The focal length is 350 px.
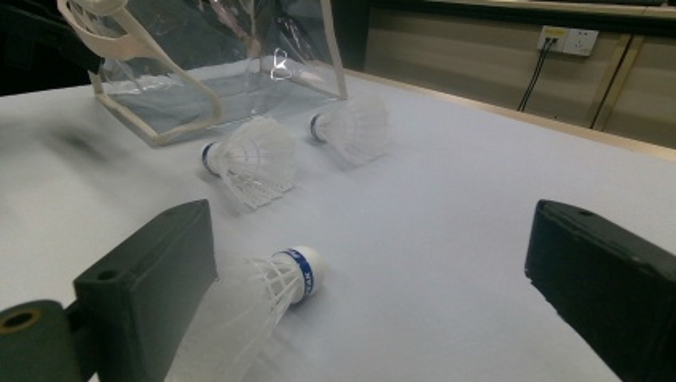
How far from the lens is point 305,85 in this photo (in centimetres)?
46.0

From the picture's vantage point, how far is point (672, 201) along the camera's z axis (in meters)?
0.264

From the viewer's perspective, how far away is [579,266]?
73mm

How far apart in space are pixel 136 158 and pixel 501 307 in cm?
30.3

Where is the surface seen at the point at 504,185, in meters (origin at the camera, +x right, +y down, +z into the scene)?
(0.135, -0.004, 0.279)

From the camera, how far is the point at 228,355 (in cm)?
14.8

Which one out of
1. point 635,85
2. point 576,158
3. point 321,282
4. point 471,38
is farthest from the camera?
point 471,38

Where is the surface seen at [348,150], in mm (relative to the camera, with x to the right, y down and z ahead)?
(10, -37, 318)

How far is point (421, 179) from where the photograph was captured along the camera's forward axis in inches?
11.22

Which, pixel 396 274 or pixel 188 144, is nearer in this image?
pixel 396 274

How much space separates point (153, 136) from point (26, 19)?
129mm

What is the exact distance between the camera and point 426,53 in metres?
1.660

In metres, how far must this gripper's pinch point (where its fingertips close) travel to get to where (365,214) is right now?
0.130

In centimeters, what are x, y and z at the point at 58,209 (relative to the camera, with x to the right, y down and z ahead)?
(-19.4, 1.3, 23.9)

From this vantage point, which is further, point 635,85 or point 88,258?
point 635,85

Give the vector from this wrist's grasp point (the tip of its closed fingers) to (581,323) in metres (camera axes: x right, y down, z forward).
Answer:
(0.044, 0.023, -0.038)

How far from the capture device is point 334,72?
438mm

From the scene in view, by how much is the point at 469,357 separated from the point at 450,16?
1670mm

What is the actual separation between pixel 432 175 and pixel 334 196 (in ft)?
0.291

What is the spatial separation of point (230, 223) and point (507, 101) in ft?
5.076

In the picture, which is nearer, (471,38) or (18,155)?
(18,155)

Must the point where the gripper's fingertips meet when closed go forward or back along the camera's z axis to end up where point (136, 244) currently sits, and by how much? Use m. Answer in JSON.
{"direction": "back", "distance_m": 0.052}

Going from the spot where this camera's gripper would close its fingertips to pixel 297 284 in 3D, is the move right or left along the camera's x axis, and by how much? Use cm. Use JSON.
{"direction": "left", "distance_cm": 2.7}

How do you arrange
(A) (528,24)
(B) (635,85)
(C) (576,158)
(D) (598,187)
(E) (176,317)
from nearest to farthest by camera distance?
(E) (176,317) < (D) (598,187) < (C) (576,158) < (B) (635,85) < (A) (528,24)

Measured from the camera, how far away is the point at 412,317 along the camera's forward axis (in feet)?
0.554

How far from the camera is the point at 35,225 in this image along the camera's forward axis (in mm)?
223

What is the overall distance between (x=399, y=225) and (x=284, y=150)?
0.106m
